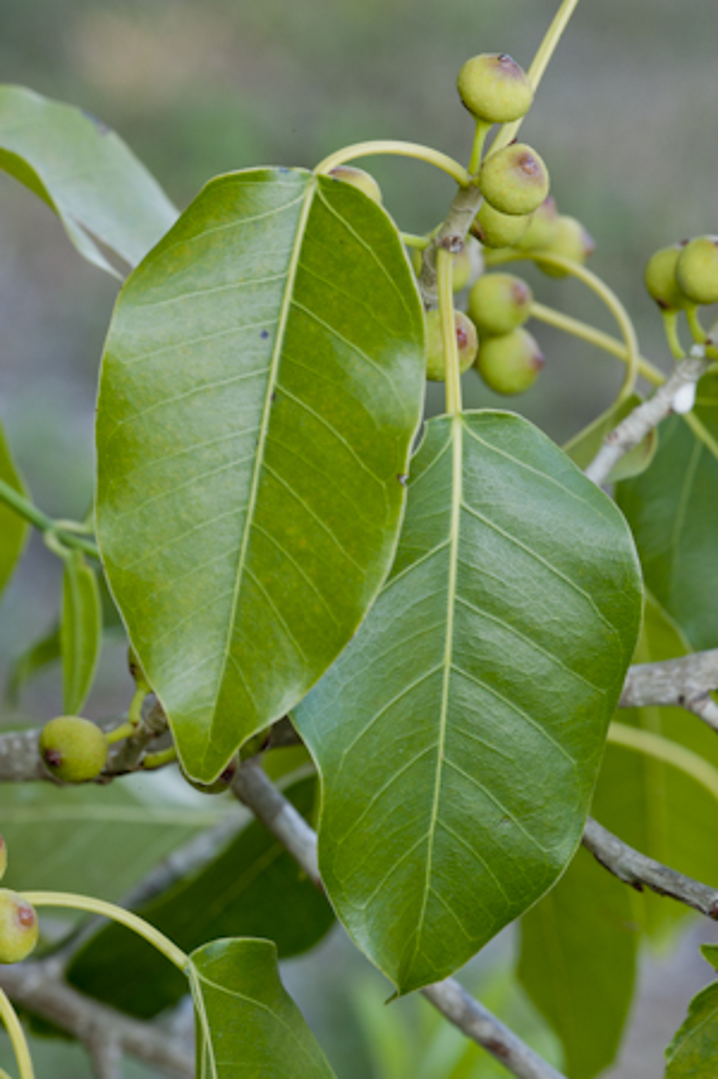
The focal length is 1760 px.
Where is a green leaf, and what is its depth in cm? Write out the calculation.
Pixel: (257, 448)
Edge pixels: (209, 778), (295, 171)
Apparent size = √((295 − 209)² + (778 − 171)²) = 613 px
Physical size ≈ 8.4 cm
Distance = focal length × physical size ÷ apparent size = 1760 × 8.4 ÷ 613 = 24.1 cm
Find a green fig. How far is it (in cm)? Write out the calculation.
Pixel: (436, 345)
Edge pixels: (431, 381), (463, 314)
Apparent size = √((463 − 431)² + (381 − 314)²) = 74 px
Physical size ≈ 1.1 cm
Distance = focal length × physical size ÷ apparent size = 1760 × 1.1 ÷ 74 = 26.2 cm
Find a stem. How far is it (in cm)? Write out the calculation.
Pixel: (116, 917)
Edge pixels: (22, 893), (185, 955)
Apparent size = √((185 − 22)² + (955 − 893)²) = 174 px
Physical size ≈ 2.6 cm
Distance = focal length × physical size ÷ apparent size = 1760 × 2.6 ÷ 174 = 26.3 cm
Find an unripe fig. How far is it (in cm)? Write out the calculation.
Pixel: (496, 89)
Edge pixels: (465, 63), (527, 111)
Apparent size = √((527 − 465)² + (111 − 63)²) = 78 px
Physical size ≈ 1.1 cm
Distance = focal length × physical size ÷ apparent size = 1760 × 1.1 ÷ 78 = 24.8 cm
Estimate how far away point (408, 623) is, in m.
0.257
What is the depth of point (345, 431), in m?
0.241
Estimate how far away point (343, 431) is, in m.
0.241
